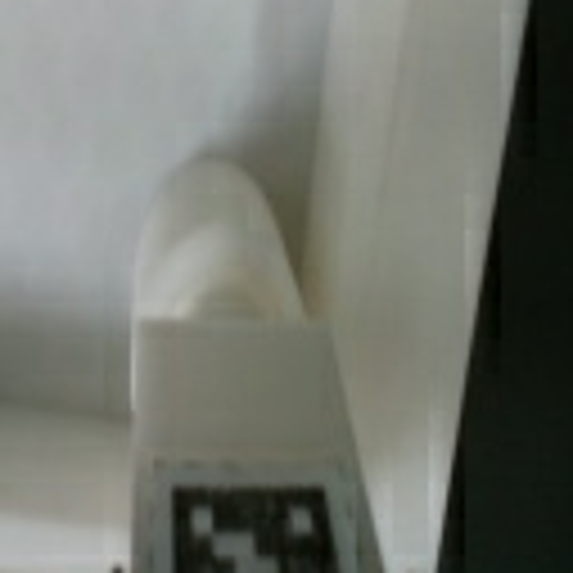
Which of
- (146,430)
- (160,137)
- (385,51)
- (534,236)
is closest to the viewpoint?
(146,430)

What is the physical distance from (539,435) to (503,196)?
3.6 centimetres

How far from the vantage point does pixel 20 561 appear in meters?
0.126

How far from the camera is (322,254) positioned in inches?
5.46

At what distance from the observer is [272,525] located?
8.2cm

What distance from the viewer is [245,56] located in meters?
0.141

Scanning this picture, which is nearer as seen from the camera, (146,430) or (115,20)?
(146,430)

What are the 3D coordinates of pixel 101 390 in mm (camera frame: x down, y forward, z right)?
(12, 148, -39)

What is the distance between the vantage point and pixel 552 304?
0.167m

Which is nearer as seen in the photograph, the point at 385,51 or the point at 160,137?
the point at 385,51

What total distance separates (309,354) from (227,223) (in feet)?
0.106

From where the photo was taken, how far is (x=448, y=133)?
0.407 feet

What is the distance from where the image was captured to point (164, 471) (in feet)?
0.276

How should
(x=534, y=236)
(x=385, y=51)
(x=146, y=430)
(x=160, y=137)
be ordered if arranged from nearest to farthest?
(x=146, y=430)
(x=385, y=51)
(x=160, y=137)
(x=534, y=236)

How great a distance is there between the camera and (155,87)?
139 millimetres

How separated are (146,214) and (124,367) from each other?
0.064ft

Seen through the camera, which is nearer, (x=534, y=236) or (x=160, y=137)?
(x=160, y=137)

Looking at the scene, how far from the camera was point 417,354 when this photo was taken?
0.131 m

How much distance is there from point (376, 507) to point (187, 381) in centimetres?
5.5

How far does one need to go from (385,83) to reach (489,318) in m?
0.058

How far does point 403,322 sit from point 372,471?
0.017m

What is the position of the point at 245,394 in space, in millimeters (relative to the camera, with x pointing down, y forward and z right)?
(8, 92, -5)

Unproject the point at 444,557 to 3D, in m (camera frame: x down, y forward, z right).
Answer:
(0.036, 0.176, 0.037)
